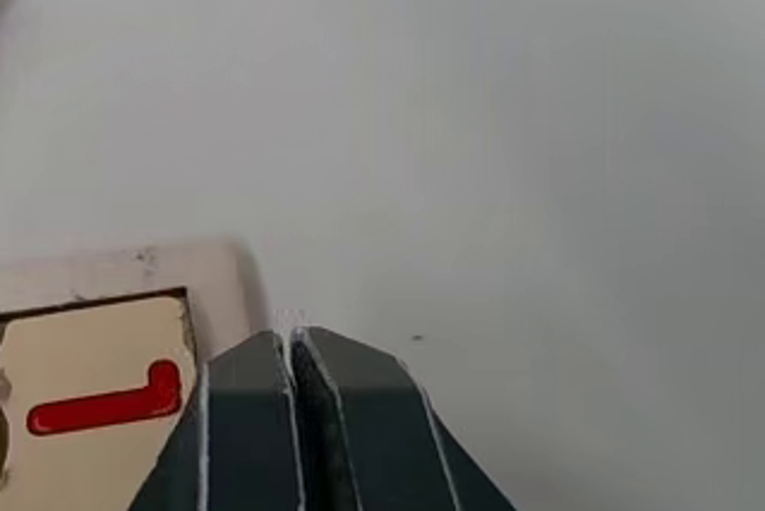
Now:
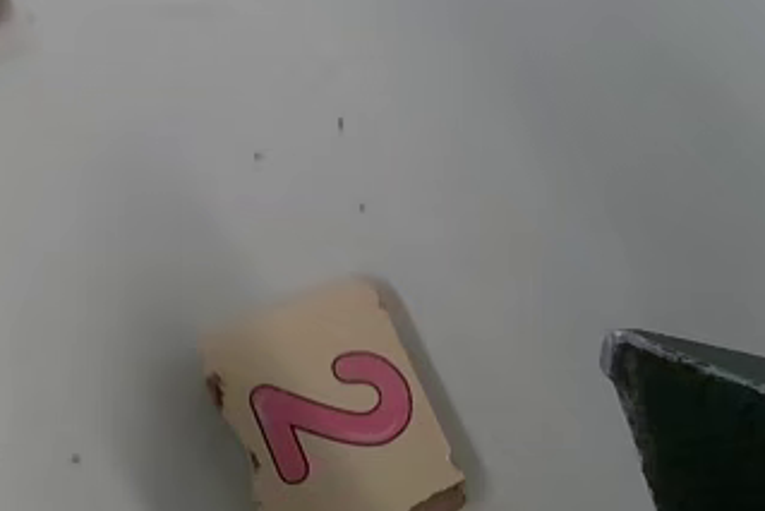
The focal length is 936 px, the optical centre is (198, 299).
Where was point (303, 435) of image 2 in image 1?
out of view
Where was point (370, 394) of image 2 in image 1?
out of view
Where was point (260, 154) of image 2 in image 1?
out of view
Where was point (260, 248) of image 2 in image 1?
out of view
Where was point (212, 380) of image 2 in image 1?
out of view
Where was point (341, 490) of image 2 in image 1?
out of view
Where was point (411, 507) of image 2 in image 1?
out of view
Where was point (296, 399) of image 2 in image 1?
out of view
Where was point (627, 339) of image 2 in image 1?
on the gripper
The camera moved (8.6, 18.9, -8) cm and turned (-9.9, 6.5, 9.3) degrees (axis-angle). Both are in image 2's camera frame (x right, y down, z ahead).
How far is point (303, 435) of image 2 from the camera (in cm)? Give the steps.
In image 1: out of view, so can't triangulate
Estimated depth ≈ 12.8 cm
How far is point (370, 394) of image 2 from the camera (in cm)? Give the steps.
In image 1: out of view, so can't triangulate
Estimated depth ≈ 13.0 cm
